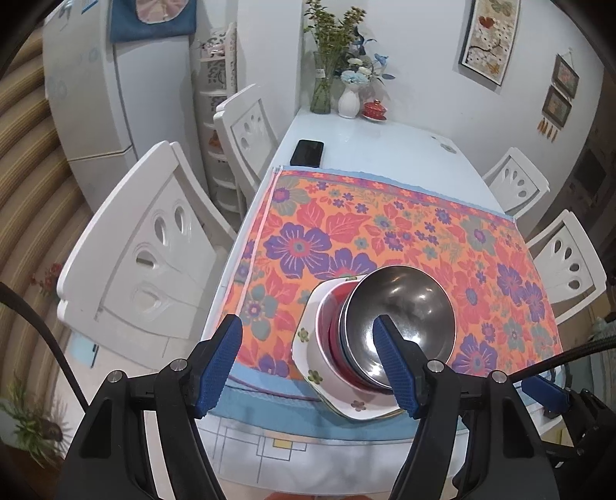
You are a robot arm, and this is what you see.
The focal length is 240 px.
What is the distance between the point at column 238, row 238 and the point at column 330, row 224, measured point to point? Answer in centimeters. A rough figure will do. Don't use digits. seventeen centimetres
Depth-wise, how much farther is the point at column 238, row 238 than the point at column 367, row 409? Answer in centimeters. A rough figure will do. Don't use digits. twenty centimetres
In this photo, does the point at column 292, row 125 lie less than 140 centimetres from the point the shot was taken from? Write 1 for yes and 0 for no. 1
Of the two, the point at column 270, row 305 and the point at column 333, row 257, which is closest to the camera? the point at column 270, row 305
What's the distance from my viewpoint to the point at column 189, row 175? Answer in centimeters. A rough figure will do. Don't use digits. forty-one centimetres
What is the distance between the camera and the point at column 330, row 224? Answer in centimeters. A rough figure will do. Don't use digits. forty-four centimetres
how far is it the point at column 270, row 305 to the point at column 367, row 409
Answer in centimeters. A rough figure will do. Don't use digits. nineteen centimetres
